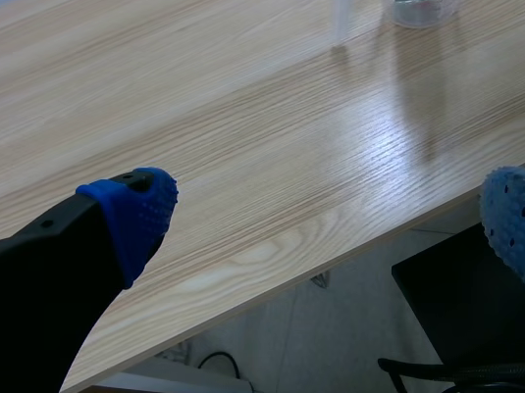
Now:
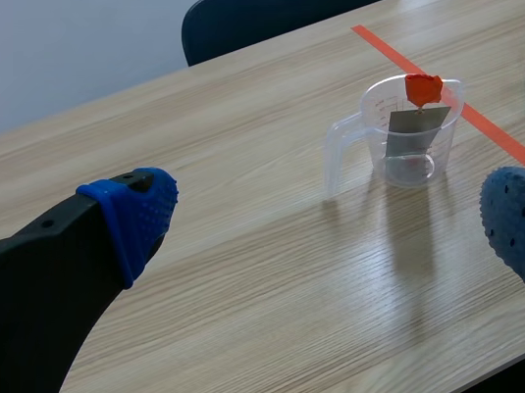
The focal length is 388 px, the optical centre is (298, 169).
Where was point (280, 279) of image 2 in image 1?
[293, 118]
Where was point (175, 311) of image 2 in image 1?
[193, 152]
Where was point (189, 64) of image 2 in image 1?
out of view
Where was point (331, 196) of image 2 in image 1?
[340, 42]
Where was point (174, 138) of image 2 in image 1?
[171, 2]
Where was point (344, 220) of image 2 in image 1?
[355, 62]
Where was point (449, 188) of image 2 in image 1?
[461, 27]
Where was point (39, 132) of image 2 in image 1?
[26, 8]
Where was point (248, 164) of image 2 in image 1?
[252, 20]
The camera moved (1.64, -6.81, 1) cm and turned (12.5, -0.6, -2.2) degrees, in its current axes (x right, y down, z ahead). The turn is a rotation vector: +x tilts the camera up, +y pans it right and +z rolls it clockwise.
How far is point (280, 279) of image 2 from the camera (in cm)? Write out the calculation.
In image 1: (293, 118)
Lens distortion: small
With the camera's turn undone = (293, 118) rotated by (-12.5, 0.6, 2.2) degrees = (297, 203)
Disparity in y = 203 − 279 = -76 px
Pixels from centre = 203 − 169 = 34 px
Depth = (focal length × move down − pixels from centre × move ahead) ÷ disparity = (388 × (-6.81) − 34 × 1) ÷ (-76) = (-2642.28 − 34) ÷ (-76) = -2676.28 ÷ (-76) = 35.2 cm
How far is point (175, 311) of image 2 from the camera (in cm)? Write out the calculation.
In image 1: (193, 152)
Lens distortion: small
With the camera's turn undone = (193, 152) rotated by (-12.5, 0.6, 2.2) degrees = (195, 233)
Disparity in y = 233 − 311 = -78 px
Pixels from centre = 233 − 169 = 64 px
Depth = (focal length × move down − pixels from centre × move ahead) ÷ disparity = (388 × (-6.81) − 64 × 1) ÷ (-78) = (-2642.28 − 64) ÷ (-78) = -2706.28 ÷ (-78) = 34.7 cm
